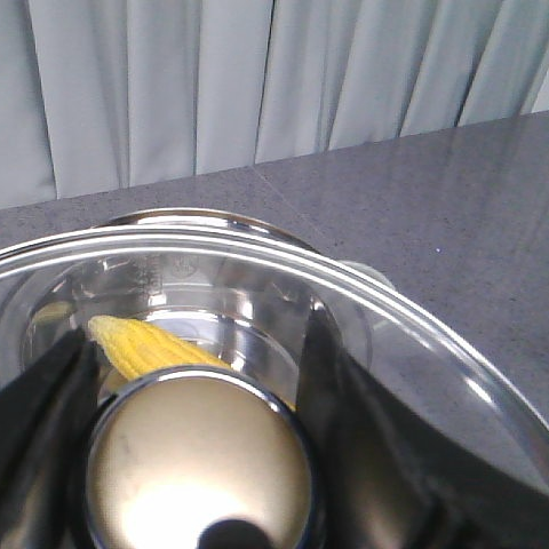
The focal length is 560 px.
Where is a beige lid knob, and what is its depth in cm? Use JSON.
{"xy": [192, 452], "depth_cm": 9.6}
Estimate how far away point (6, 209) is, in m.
0.685
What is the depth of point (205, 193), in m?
0.735
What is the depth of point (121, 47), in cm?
64.0
